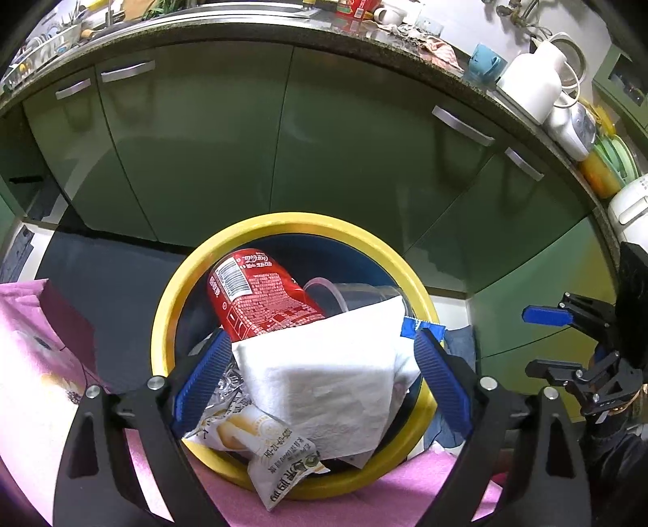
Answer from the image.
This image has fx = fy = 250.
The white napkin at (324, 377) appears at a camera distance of 13.6 centimetres.
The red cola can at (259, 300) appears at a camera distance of 16.7 centimetres.
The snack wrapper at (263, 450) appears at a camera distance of 10.5 centimetres.
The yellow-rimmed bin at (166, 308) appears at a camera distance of 15.4 centimetres.
